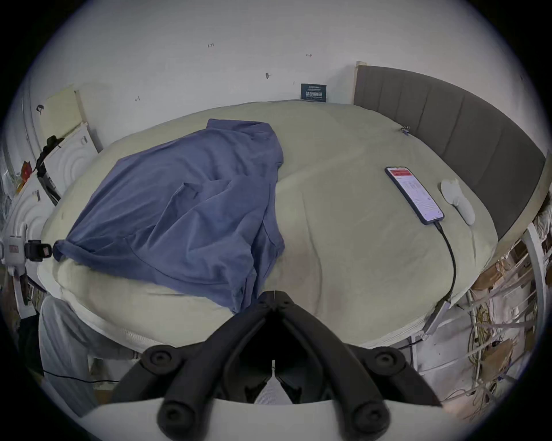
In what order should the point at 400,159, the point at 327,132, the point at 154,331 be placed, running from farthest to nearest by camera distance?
the point at 327,132 > the point at 400,159 > the point at 154,331

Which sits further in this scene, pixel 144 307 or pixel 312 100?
pixel 312 100

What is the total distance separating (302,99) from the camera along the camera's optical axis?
0.893m

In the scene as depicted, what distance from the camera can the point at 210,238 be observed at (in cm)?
18.9

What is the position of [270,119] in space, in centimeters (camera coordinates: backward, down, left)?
(-53.3, -37.8, 2.0)

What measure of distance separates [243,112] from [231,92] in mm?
412

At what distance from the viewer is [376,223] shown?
0.740 ft

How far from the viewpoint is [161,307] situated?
6.28 inches

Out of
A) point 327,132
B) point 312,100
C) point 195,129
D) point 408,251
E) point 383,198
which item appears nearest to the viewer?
point 408,251

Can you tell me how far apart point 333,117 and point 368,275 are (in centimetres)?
60.8

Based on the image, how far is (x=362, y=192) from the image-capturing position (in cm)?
26.6

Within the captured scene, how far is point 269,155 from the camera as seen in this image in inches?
12.61

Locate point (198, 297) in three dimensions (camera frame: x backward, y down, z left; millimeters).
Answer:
(-162, 88, 90)

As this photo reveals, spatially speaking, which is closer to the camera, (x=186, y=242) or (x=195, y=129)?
(x=186, y=242)

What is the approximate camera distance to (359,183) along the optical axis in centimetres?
28.3

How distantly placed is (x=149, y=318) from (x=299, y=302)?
199 mm

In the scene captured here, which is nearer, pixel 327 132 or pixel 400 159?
pixel 400 159

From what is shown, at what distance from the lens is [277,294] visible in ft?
0.336

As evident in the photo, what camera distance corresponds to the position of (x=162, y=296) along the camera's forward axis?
0.167 meters

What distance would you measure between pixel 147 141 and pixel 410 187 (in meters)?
0.999

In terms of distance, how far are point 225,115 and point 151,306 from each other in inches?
30.94

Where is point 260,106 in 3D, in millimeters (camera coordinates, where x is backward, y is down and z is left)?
(-715, -593, 83)

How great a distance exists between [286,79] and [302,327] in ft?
3.986
